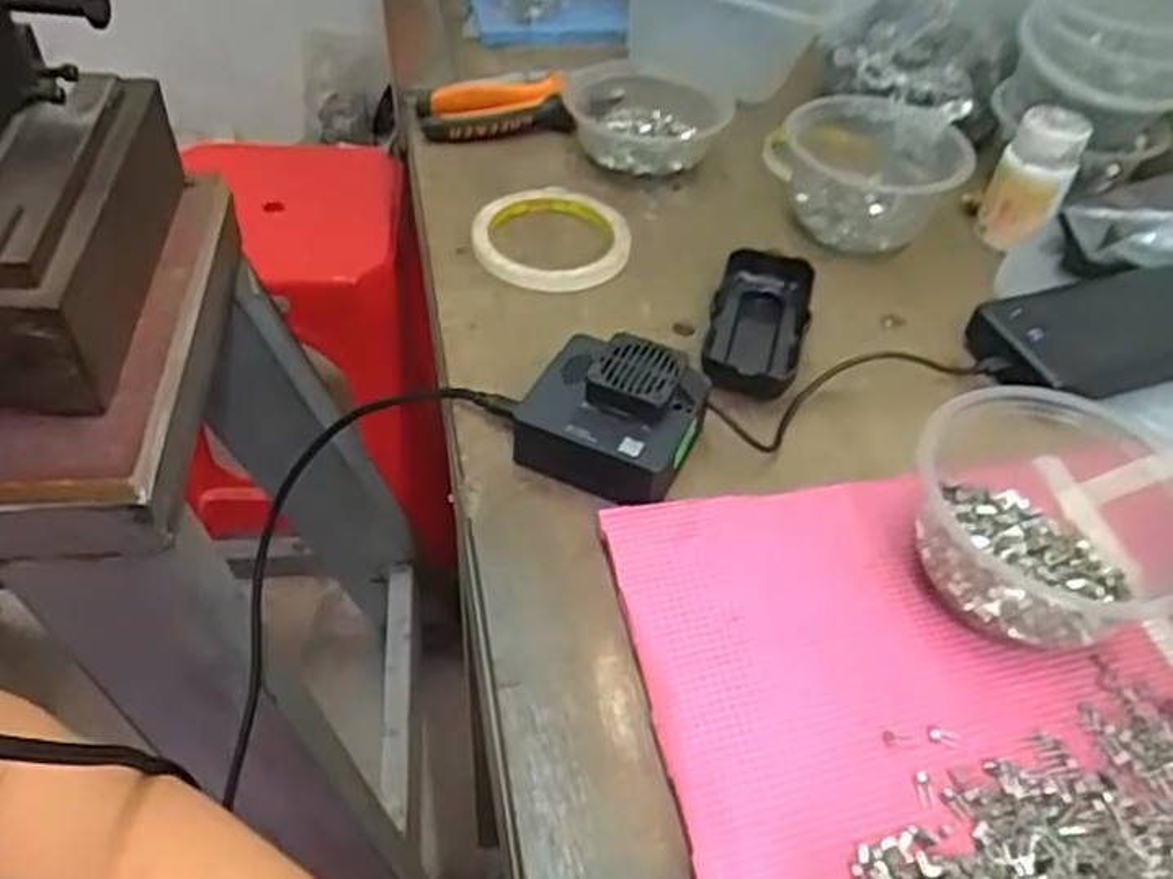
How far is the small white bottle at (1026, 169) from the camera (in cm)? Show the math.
Opposite edges: (1067, 108), (996, 250)
True span ≈ 10.1 cm
Span in pixels = √((1067 - 996)² + (250 - 108)²) = 159 px
Focal length ≈ 920 px
Distance = focal length × true span / span in pixels = 920 × 10.1 / 159 = 58.4 cm
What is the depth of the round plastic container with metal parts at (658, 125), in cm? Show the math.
Opposite edges: (563, 74), (722, 131)
True span ≈ 12.2 cm
Span in pixels = √((722 - 563)² + (131 - 74)²) = 169 px
Distance = focal length × true span / span in pixels = 920 × 12.2 / 169 = 66.4 cm
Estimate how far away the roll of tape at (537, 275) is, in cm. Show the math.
Opposite edges: (470, 240), (632, 240)
True span ≈ 10.1 cm
Span in pixels = 632 - 470 = 162 px
Distance = focal length × true span / span in pixels = 920 × 10.1 / 162 = 57.4 cm
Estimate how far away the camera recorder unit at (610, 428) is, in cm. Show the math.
Opposite edges: (533, 383), (692, 446)
True span ≈ 8.3 cm
Span in pixels = √((692 - 533)² + (446 - 383)²) = 171 px
Distance = focal length × true span / span in pixels = 920 × 8.3 / 171 = 44.7 cm
